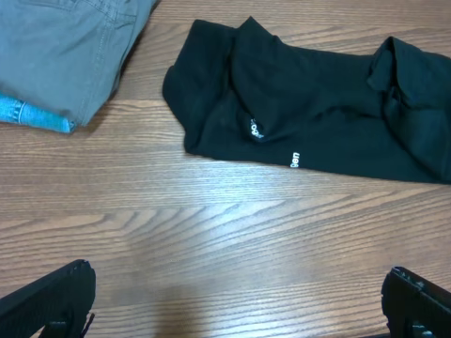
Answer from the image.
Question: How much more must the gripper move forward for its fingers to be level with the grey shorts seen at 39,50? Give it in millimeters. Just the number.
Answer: 306

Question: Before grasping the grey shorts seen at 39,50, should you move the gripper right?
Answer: no

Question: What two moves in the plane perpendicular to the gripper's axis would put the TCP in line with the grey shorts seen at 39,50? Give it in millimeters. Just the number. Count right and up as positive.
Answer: (-234, 42)

